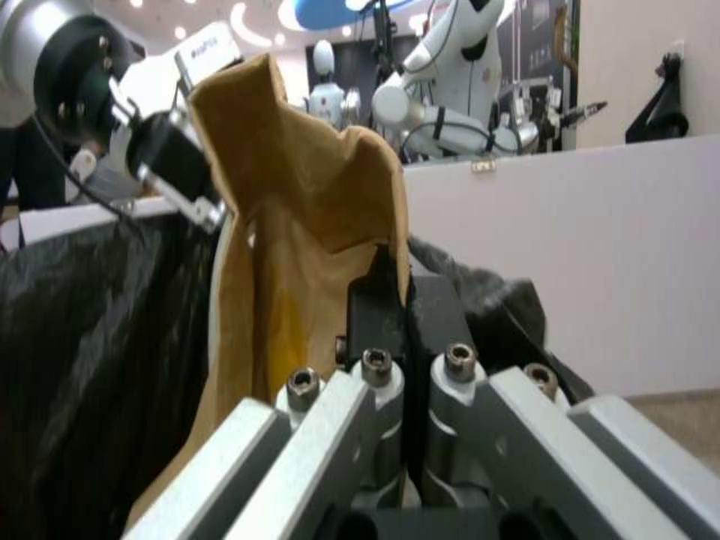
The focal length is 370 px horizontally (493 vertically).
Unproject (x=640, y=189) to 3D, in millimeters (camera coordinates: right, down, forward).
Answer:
(532, -116, 698)

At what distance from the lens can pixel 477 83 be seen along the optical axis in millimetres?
1150

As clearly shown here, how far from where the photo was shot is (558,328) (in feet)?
2.421

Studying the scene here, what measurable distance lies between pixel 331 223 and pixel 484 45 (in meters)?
1.145

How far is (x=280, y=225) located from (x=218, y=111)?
42 mm

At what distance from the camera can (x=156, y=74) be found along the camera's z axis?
0.258 metres

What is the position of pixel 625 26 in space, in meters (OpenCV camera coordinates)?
(1.061, -0.737, 1.471)

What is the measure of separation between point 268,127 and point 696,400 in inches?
39.12

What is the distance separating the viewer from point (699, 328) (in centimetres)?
73.8

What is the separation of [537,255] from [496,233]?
0.088 meters

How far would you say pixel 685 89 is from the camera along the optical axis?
1.222 m

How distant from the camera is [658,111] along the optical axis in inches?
49.49

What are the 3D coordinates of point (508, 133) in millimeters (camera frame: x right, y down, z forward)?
(420, -295, 1051)

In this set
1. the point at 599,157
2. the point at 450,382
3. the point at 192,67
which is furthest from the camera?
the point at 599,157

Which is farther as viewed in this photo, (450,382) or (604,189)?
(604,189)

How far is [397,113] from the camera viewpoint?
1.022m

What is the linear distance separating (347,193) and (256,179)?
0.040 m

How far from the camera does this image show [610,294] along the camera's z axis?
2.387 feet

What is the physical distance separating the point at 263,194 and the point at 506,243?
0.644 metres

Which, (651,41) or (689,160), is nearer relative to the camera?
(689,160)

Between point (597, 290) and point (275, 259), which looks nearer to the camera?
point (275, 259)

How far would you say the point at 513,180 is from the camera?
27.36 inches

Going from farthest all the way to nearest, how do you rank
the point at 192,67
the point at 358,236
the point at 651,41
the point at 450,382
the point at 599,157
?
the point at 651,41 > the point at 599,157 > the point at 192,67 > the point at 358,236 > the point at 450,382
